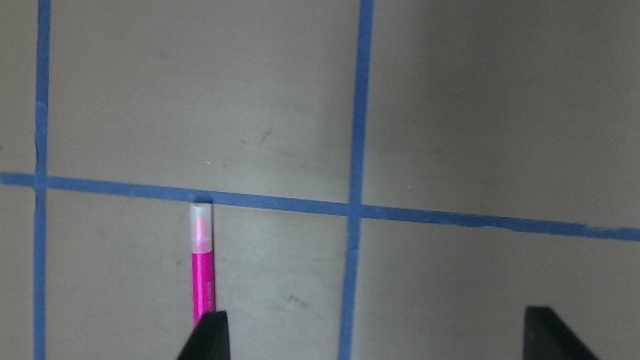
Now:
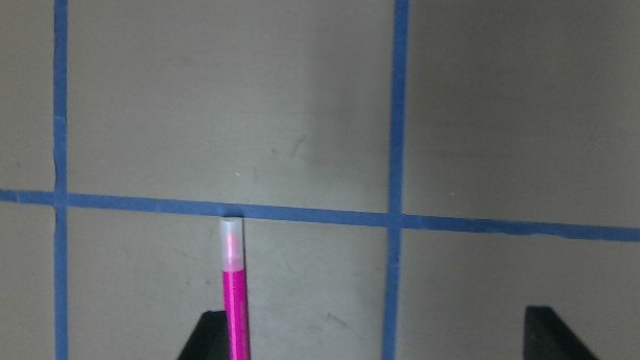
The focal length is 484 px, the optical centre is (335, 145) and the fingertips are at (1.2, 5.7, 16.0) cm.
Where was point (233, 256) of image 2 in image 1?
[202, 239]
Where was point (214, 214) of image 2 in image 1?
[185, 199]
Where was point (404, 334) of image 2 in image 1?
[361, 315]
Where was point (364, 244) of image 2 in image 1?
[326, 231]
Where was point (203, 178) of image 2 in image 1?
[175, 166]
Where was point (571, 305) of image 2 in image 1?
[514, 294]
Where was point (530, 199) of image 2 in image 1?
[482, 194]
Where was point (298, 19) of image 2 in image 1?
[268, 18]
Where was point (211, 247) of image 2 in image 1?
[181, 231]
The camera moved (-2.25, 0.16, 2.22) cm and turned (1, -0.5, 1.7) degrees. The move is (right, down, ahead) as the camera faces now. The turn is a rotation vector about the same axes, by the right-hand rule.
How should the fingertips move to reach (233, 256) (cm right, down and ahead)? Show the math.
Same point in image 1: (202, 239)
Lens distortion: small
Corrected for the turn = (202, 239) rotated by (-1, 0.5, -1.7) degrees = (209, 251)
Shift in x = 209 − 233 = -24 px
Pixels from centre = 209 − 335 = -126 px
Depth = (focal length × move right − pixels from centre × move ahead) ÷ shift = (484 × (-2.25) − (-126) × 2.22) ÷ (-24) = (-1089 − (-279.72)) ÷ (-24) = -809.28 ÷ (-24) = 33.7 cm
Right of the camera = (x − centre x) × depth ÷ focal length = (233 − 335) × 33.7 ÷ 484 = -7.1 cm
Down from the camera = (y − centre y) × depth ÷ focal length = (256 − 145) × 33.7 ÷ 484 = 7.7 cm
From the fingertips = (right, down, depth) − fingertips = (-7.1, 7.7, 33.7) − (1.2, 5.7, 16.0) = (-8.3, 2.0, 17.7) cm
Between the fingers? no
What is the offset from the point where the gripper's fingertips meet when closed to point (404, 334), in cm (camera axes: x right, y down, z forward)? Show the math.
Same point in image 1: (361, 315)
Lens distortion: small
Corrected for the turn = (361, 315) rotated by (-1, 0.5, -1.7) degrees = (371, 324)
Shift in x = 371 − 404 = -33 px
Pixels from centre = 371 − 335 = 36 px
Depth = (focal length × move right − pixels from centre × move ahead) ÷ shift = (484 × (-2.25) − 36 × 2.22) ÷ (-33) = (-1089 − 79.92) ÷ (-33) = -1168.92 ÷ (-33) = 35.4 cm
Right of the camera = (x − centre x) × depth ÷ focal length = (404 − 335) × 35.4 ÷ 484 = 5.0 cm
Down from the camera = (y − centre y) × depth ÷ focal length = (334 − 145) × 35.4 ÷ 484 = 13.8 cm
From the fingertips = (right, down, depth) − fingertips = (5.0, 13.8, 35.4) − (1.2, 5.7, 16.0) = (3.8, 8.1, 19.4) cm
Between the fingers? no
